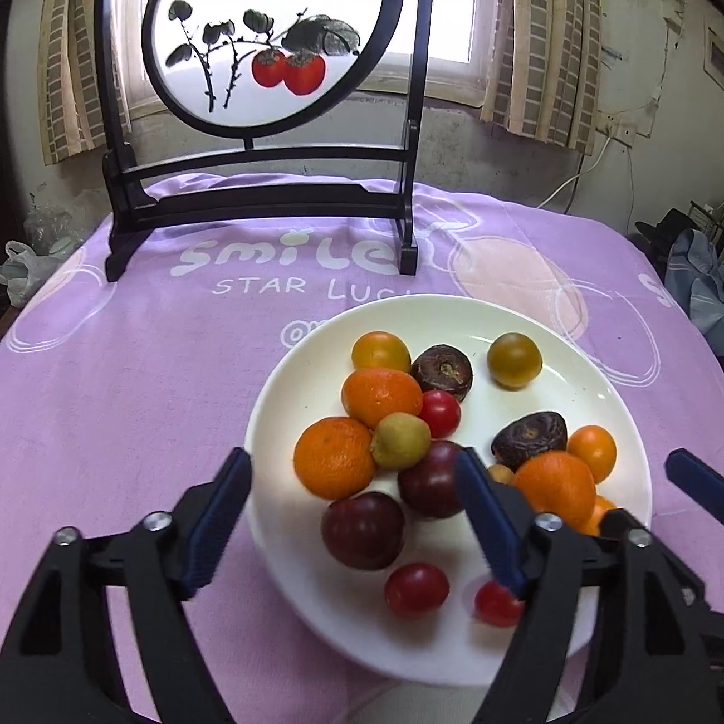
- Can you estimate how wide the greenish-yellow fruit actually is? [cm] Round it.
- 3cm
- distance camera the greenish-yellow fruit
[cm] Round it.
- 15cm
